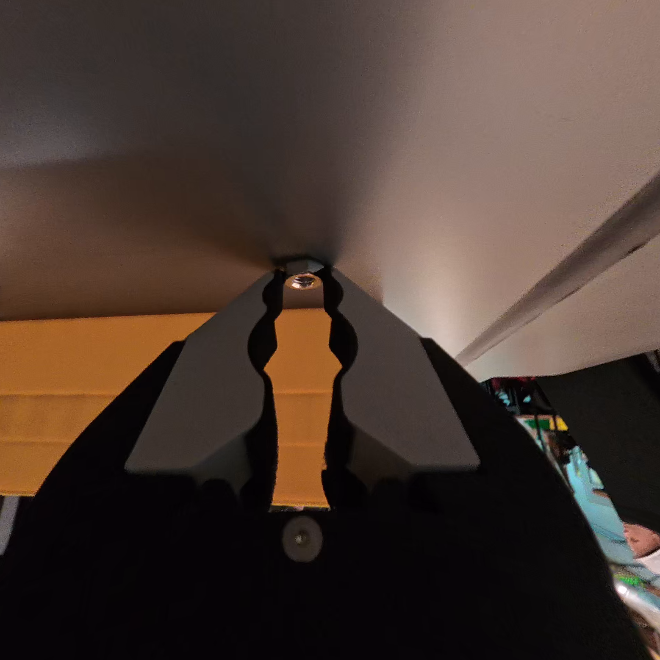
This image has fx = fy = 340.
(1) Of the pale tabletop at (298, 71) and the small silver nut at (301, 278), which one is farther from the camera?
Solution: The small silver nut
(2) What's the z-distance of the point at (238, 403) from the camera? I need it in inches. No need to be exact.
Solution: 3 inches
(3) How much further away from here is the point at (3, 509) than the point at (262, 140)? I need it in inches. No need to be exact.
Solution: 21 inches
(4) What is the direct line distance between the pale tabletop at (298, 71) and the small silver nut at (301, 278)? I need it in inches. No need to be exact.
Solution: 4 inches
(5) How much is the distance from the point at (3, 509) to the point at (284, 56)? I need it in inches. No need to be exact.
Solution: 35 inches
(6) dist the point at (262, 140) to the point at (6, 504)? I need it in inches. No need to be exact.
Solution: 34 inches
